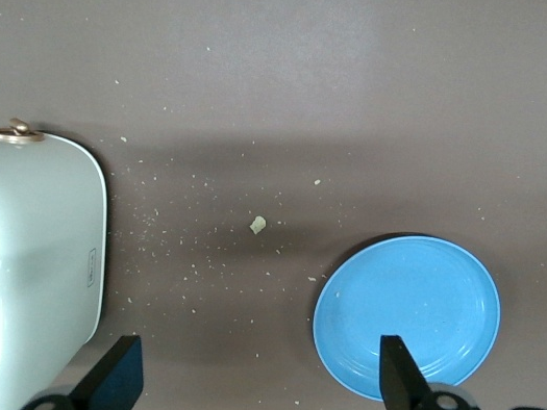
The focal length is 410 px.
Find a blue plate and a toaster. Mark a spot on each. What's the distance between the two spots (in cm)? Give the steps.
Blue plate: at (417, 288), depth ≈ 43.4 cm
Toaster: at (28, 189), depth ≈ 28.6 cm
Gap in the image plane ≈ 34.1 cm
Depth gap = 43.4 − 28.6 = 14.8 cm
Distance = √(gap in the image plane² + depth gap²) = √(34.1² + 14.8²) = 37.2 cm
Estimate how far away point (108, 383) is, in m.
0.122
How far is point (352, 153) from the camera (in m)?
0.403
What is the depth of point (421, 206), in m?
0.418
